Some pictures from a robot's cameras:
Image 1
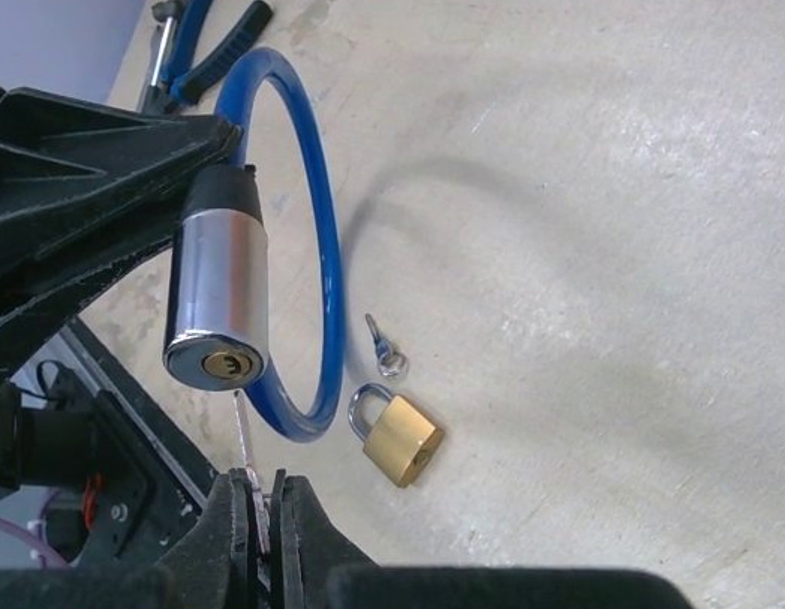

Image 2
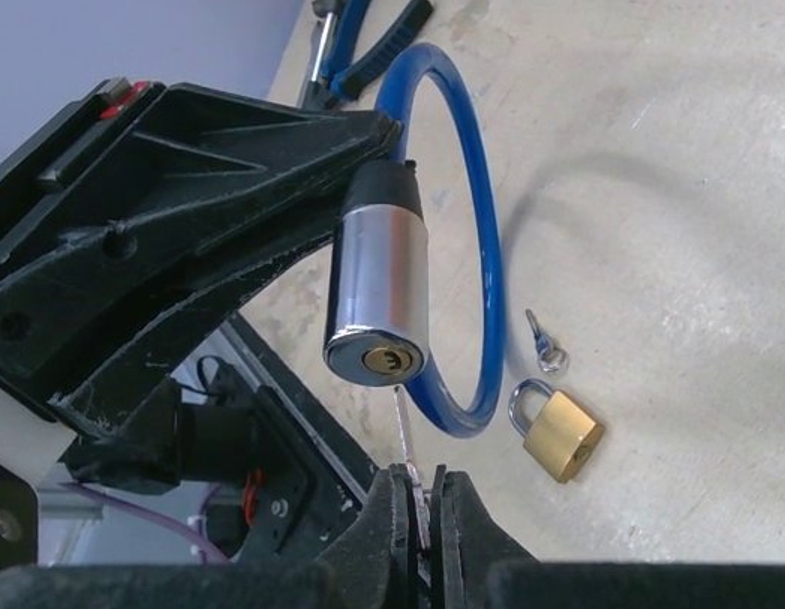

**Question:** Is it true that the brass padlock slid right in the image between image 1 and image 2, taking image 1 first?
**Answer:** yes

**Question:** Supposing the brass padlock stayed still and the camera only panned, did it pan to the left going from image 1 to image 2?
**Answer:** yes

